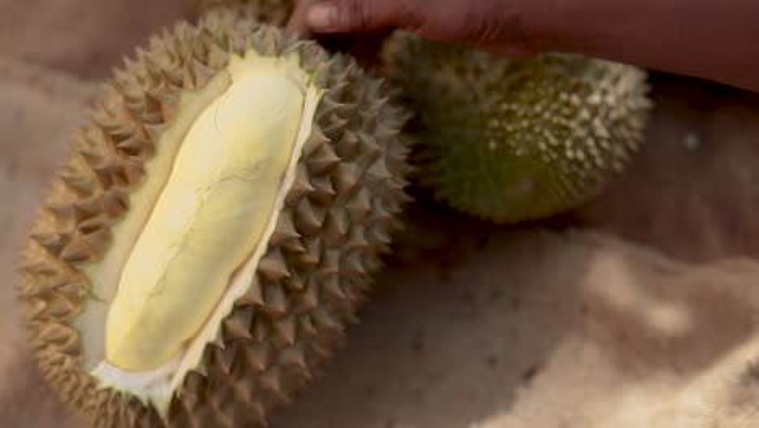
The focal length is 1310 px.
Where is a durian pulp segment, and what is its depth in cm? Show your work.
Pixel: (206, 227)
Edges: (125, 389), (291, 55)
Apparent size = √((291 - 125)² + (389 - 55)²) = 373 px
Physical size ≈ 18.0 cm
Distance = focal length · physical size / apparent size = 1310 · 18.0 / 373 = 63.2 cm
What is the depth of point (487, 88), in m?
0.74
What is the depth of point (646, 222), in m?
0.84
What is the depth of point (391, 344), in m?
0.79
